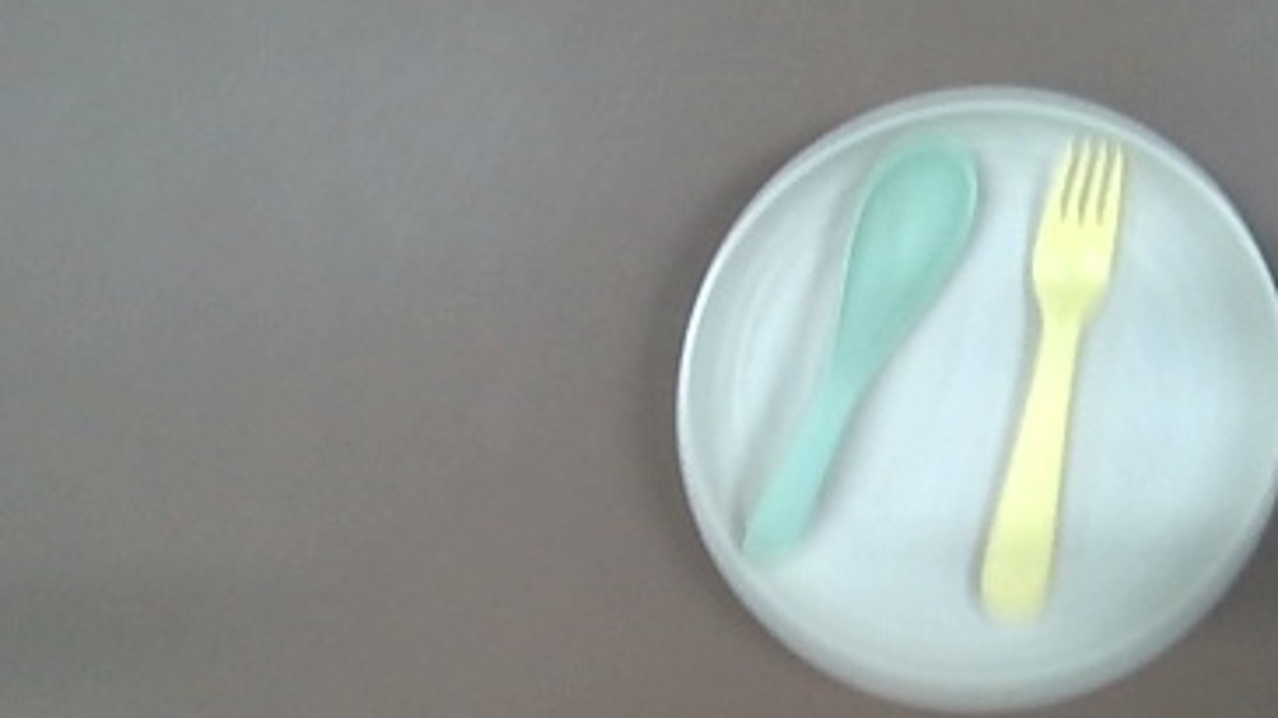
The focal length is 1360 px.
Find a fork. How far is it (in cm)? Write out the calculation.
Pixel: (1073, 243)
Edge pixels: (1000, 619), (1095, 138)
Apparent size = √((1095 − 1000)² + (619 − 138)²) = 490 px
Actual size ≈ 16.5 cm
Distance = focal length × actual size ÷ apparent size = 1360 × 16.5 ÷ 490 = 45.8 cm
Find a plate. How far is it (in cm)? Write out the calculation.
Pixel: (1185, 408)
Edge pixels: (983, 89), (983, 709)
Apparent size = 709 − 89 = 620 px
Actual size ≈ 21.2 cm
Distance = focal length × actual size ÷ apparent size = 1360 × 21.2 ÷ 620 = 46.5 cm
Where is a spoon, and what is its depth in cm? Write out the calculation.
Pixel: (919, 204)
Edge pixels: (803, 538), (941, 141)
Apparent size = √((941 − 803)² + (538 − 141)²) = 420 px
Actual size ≈ 14.1 cm
Distance = focal length × actual size ÷ apparent size = 1360 × 14.1 ÷ 420 = 45.7 cm
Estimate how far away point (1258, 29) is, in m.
0.436
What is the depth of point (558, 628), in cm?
48.6
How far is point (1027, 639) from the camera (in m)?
0.477
